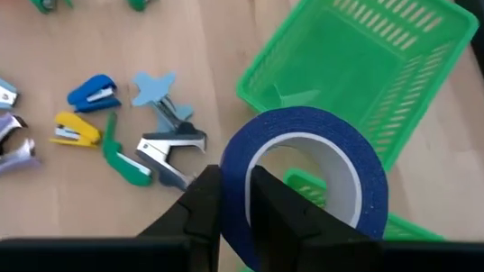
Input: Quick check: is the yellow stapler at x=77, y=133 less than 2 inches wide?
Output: yes
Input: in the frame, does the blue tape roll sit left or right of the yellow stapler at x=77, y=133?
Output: right
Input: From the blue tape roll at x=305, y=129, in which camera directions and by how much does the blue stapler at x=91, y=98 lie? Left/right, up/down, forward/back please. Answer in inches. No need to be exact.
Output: left 5 inches, up 1 inch and forward 5 inches
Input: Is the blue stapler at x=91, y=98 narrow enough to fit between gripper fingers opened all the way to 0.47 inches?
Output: no
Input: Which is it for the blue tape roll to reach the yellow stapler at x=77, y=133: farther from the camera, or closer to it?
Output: farther
